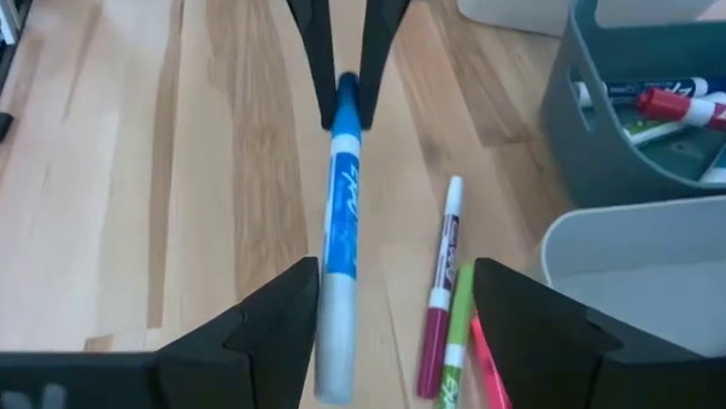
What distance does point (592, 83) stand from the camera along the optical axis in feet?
0.68

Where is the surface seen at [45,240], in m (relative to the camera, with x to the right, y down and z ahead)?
(-0.205, 0.023, 0.248)

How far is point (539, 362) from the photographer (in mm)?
74

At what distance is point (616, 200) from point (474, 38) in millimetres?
187

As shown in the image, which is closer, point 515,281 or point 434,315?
point 515,281

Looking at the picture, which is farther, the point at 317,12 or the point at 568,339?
the point at 317,12

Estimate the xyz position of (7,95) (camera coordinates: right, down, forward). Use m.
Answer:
(-0.281, -0.086, 0.304)

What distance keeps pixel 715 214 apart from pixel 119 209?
333mm

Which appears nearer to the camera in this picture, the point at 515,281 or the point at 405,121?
the point at 515,281

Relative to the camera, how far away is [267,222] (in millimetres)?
253

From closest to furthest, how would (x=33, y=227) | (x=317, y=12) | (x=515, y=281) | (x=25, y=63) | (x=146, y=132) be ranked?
(x=515, y=281)
(x=317, y=12)
(x=33, y=227)
(x=146, y=132)
(x=25, y=63)

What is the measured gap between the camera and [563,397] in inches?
2.66

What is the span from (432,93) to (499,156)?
0.07 meters

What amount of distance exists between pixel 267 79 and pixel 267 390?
11.15 inches

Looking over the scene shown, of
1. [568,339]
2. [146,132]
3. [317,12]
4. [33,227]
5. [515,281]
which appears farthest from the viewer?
[146,132]

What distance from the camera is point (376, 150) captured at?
0.28 m

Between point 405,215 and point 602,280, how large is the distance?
121 millimetres

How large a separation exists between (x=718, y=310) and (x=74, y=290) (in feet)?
1.23

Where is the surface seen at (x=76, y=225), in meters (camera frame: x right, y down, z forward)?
(-0.188, 0.013, 0.252)

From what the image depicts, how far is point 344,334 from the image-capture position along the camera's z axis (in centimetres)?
9.4

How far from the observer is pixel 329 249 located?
0.11 metres

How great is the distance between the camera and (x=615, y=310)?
0.727ft

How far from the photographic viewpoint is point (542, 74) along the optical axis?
0.31 meters
